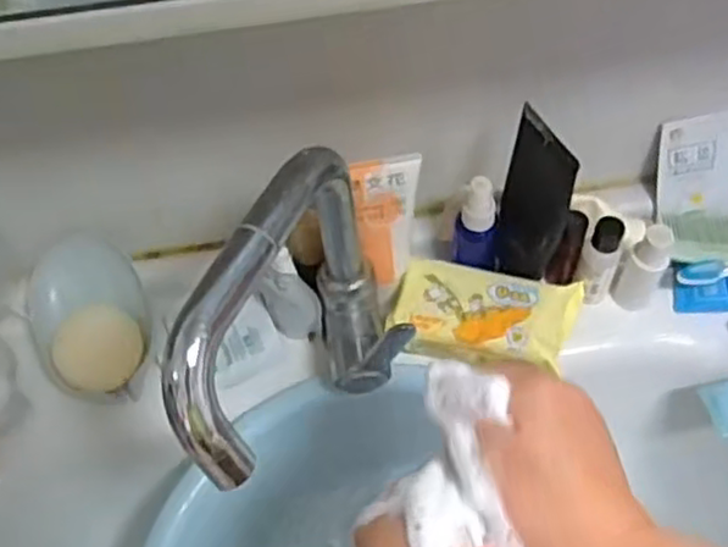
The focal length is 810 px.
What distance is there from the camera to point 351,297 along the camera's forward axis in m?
0.544

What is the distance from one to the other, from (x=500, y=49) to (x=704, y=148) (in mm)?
175

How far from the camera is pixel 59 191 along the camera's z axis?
0.583 meters

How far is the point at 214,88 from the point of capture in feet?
1.972

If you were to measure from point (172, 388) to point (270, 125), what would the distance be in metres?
0.306

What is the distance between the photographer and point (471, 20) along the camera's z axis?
1.871ft

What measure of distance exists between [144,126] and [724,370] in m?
0.457

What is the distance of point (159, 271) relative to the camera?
0.583m

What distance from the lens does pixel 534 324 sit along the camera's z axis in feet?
1.816

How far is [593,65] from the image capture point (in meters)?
0.581

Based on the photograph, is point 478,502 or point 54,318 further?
point 54,318

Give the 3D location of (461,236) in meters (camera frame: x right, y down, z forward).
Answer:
(0.069, -0.026, 0.576)

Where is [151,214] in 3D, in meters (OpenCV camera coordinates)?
(-0.160, -0.045, 0.613)

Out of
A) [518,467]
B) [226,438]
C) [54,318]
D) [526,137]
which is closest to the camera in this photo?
[518,467]

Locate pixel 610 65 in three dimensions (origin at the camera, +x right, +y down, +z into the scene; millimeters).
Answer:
(177, -150, 581)

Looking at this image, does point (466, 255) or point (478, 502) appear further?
point (466, 255)

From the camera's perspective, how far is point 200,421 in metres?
0.361

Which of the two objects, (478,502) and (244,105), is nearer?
(478,502)

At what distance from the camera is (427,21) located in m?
0.578

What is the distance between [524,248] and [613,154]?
0.376 ft

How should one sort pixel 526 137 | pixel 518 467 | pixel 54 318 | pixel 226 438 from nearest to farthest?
pixel 518 467 < pixel 226 438 < pixel 526 137 < pixel 54 318

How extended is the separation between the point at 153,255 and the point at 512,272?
0.269m

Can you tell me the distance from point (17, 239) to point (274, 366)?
0.201m
